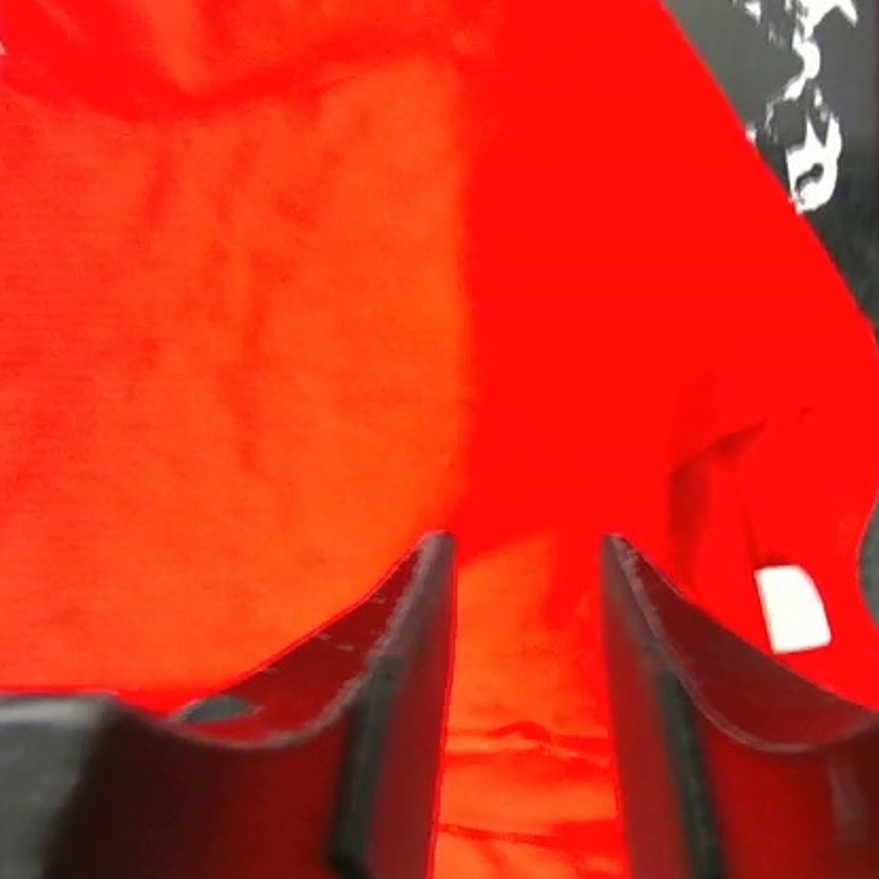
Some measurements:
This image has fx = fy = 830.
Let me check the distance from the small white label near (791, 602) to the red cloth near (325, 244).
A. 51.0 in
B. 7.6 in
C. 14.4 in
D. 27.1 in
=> B. 7.6 in
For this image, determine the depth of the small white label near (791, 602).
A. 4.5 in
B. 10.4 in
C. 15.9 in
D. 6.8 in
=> B. 10.4 in
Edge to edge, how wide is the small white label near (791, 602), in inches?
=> 0.7 in.
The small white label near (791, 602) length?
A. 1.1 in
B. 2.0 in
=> A. 1.1 in
